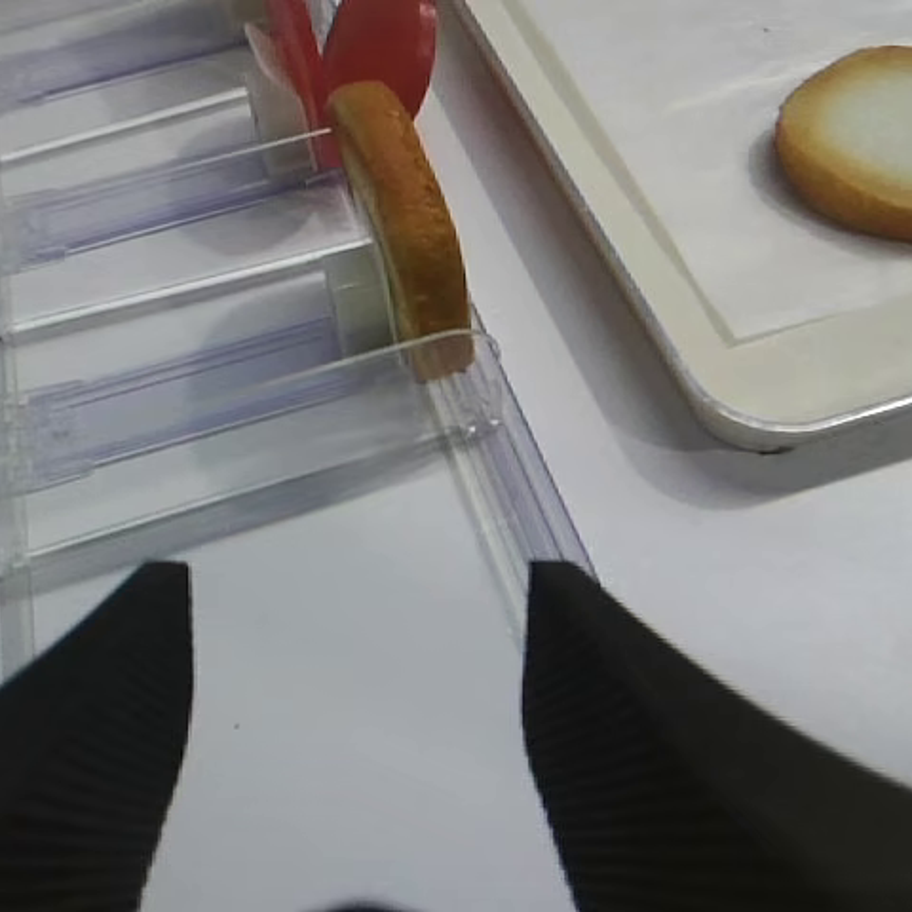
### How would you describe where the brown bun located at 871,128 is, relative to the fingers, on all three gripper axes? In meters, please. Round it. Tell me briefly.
Approximately 0.20 m right, 0.04 m up and 0.27 m forward.

